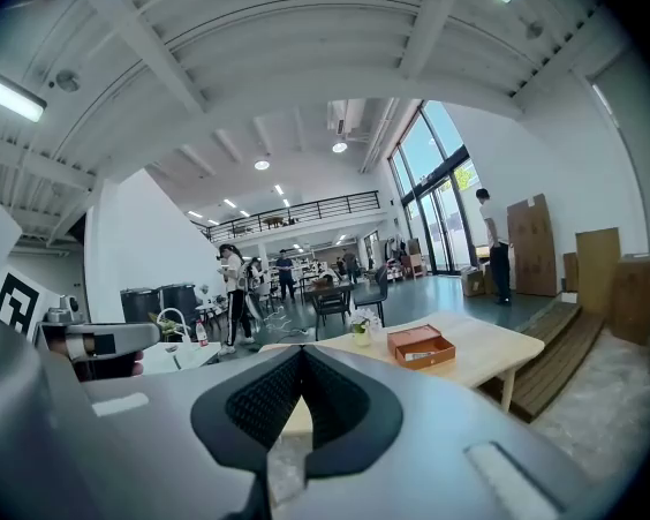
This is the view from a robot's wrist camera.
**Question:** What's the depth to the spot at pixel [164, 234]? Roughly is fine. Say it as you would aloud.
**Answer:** eight feet

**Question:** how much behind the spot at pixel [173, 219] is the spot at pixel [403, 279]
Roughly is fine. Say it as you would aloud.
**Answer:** seven feet

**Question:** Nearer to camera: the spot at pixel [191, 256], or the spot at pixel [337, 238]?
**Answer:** the spot at pixel [191, 256]

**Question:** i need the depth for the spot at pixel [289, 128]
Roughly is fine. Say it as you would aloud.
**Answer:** seventeen feet

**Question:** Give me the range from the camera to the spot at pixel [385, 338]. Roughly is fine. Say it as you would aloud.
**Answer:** three feet

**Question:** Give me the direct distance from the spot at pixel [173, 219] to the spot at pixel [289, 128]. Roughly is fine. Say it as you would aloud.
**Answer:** fifteen feet

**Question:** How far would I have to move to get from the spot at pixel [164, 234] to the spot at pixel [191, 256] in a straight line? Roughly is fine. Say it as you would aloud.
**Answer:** three feet

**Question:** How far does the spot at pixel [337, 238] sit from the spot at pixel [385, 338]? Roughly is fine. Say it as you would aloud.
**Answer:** twenty feet

